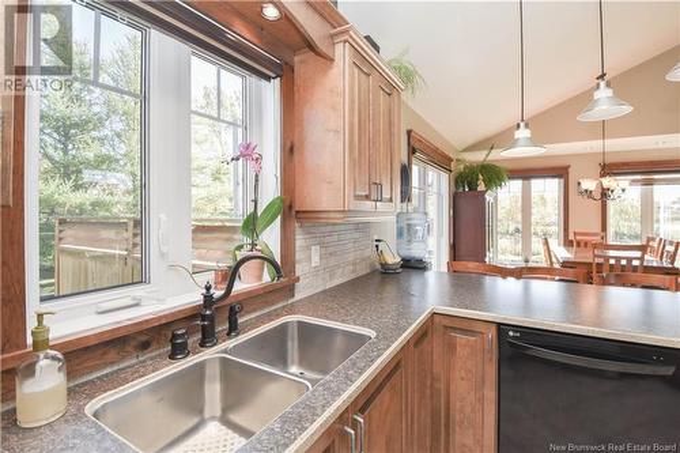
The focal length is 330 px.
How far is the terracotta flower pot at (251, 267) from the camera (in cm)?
143.9
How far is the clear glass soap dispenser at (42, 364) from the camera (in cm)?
69.0
